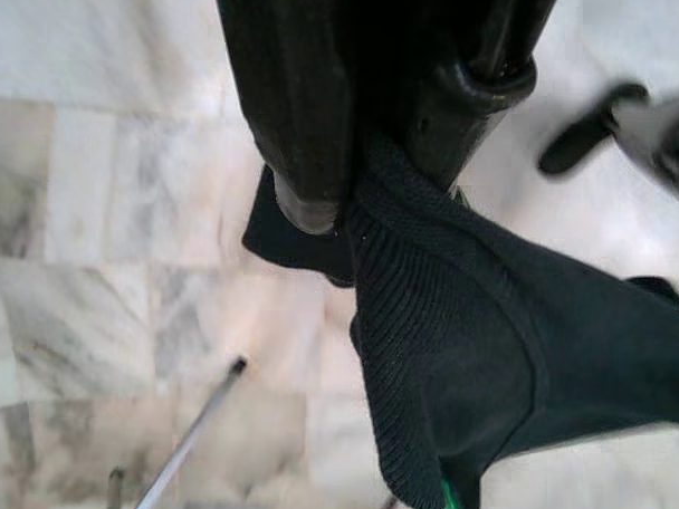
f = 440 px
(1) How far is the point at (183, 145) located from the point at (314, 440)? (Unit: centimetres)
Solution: 69 cm
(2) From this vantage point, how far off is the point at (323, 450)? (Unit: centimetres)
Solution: 101 cm
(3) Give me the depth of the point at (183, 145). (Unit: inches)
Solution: 32 in
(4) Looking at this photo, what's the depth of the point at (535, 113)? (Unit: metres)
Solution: 0.75 m
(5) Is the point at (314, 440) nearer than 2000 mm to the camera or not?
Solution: yep
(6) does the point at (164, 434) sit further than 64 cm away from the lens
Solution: yep
